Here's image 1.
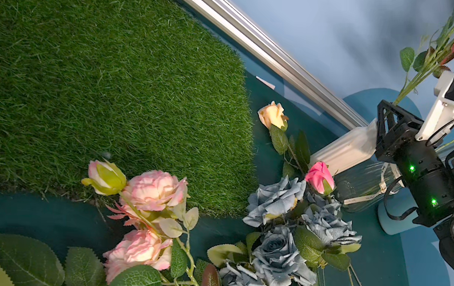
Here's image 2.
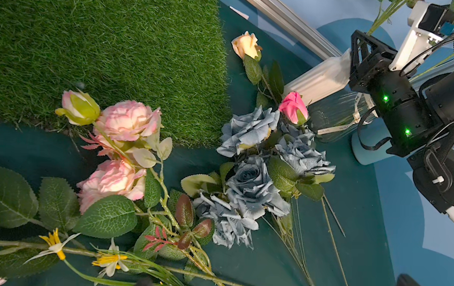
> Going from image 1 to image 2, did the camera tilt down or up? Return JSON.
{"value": "down"}
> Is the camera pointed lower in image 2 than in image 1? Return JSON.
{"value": "yes"}
